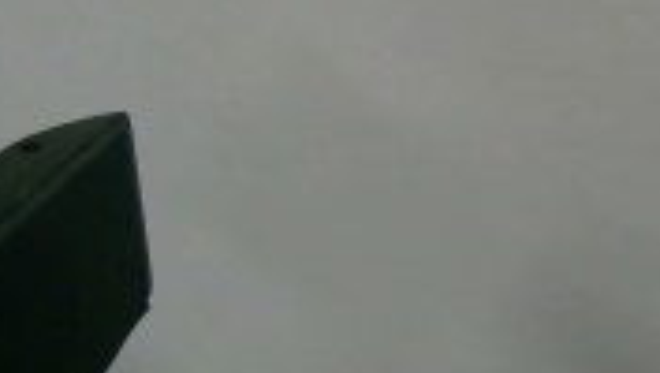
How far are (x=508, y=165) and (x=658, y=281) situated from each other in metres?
0.04

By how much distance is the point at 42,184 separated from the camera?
0.08 m

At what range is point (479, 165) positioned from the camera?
16.7 cm

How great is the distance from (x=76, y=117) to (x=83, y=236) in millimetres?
117

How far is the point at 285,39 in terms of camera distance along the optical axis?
0.619 feet

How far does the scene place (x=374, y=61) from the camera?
0.594ft

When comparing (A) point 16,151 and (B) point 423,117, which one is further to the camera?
(B) point 423,117

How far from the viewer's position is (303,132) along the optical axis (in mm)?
179

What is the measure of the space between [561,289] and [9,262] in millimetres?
108

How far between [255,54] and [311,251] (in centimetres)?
5.0

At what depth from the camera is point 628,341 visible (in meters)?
0.15

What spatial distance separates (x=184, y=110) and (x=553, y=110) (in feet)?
0.27

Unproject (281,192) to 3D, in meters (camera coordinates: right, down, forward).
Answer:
(-0.009, 0.001, 0.175)

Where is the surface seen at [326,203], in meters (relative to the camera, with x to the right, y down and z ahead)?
(0.000, 0.003, 0.172)

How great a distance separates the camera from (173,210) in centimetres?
18.0

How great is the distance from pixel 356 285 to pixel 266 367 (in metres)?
0.02

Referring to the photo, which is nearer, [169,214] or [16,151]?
[16,151]

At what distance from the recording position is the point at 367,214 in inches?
6.65

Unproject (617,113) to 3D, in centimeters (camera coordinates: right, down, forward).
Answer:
(6.0, -1.5, 16.3)

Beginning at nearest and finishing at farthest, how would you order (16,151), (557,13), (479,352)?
(16,151)
(479,352)
(557,13)

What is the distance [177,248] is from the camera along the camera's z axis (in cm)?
17.6

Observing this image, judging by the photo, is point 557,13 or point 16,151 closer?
point 16,151

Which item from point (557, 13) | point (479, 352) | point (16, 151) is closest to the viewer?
point (16, 151)
